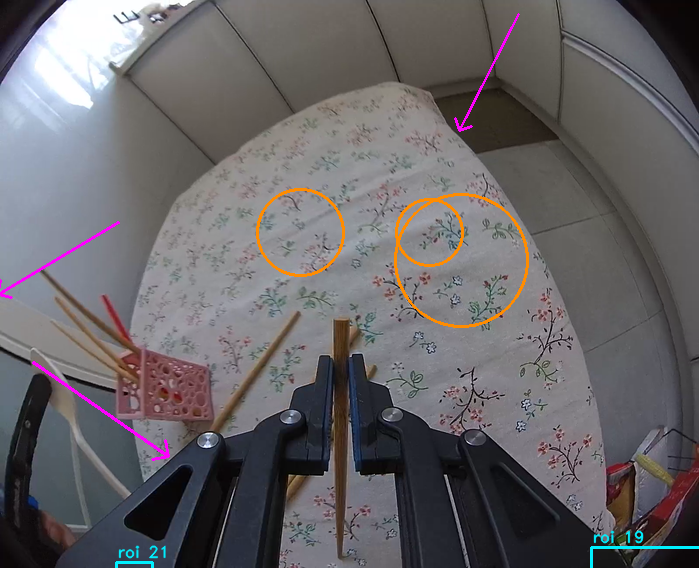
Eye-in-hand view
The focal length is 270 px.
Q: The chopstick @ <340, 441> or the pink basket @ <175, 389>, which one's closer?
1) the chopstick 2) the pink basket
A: 1
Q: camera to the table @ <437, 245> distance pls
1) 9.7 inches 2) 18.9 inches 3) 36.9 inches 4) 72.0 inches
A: 1
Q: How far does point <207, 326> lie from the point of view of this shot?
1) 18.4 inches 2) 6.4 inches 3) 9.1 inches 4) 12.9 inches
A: 4
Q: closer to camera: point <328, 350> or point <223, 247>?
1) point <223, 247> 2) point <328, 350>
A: 2
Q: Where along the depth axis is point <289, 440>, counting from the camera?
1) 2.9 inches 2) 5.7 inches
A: 1
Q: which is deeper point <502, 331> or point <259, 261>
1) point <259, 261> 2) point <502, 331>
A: 1
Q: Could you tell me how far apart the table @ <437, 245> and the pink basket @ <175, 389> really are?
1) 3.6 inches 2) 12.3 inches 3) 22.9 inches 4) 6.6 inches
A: 2
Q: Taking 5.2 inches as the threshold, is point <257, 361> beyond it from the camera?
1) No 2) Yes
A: 2
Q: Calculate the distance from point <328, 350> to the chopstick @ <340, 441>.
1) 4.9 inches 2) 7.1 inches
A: 1
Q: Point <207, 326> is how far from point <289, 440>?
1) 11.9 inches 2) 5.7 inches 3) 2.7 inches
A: 1
